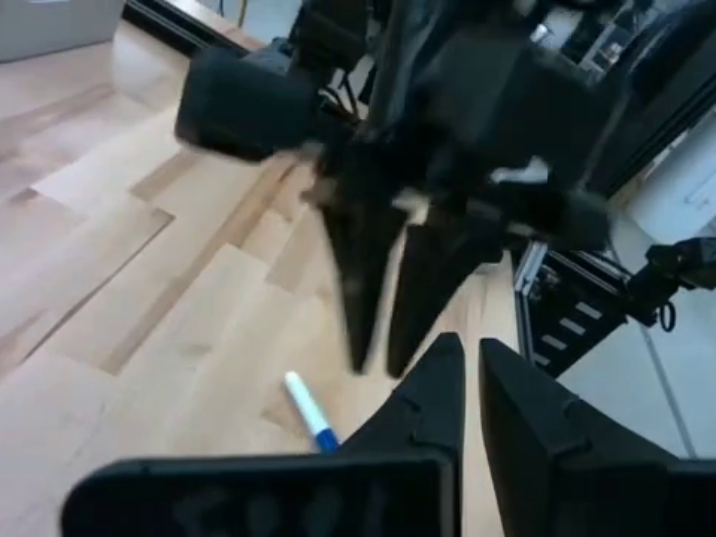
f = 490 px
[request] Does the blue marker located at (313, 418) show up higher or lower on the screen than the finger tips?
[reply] In the image, the blue marker located at (313, 418) appears lower than the finger tips.
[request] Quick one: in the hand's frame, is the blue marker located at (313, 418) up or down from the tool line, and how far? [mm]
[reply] Move 153 mm down.
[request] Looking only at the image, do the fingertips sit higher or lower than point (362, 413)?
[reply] The fingertips are higher in the image.
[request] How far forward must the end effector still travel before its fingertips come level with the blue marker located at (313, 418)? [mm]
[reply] The blue marker located at (313, 418): 182 mm.
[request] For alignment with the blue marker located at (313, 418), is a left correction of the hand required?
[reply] yep
